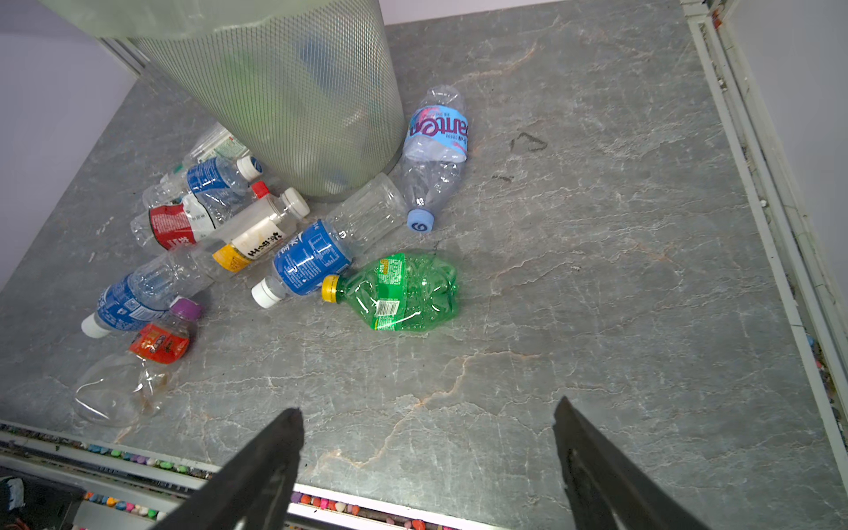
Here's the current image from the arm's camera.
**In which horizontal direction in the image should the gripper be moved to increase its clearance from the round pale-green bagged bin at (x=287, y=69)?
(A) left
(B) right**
(B)

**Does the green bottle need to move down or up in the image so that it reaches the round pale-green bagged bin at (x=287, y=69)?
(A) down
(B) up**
(B)

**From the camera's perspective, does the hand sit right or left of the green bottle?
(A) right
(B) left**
(A)

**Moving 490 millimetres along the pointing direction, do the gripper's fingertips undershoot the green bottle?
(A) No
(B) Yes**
(A)

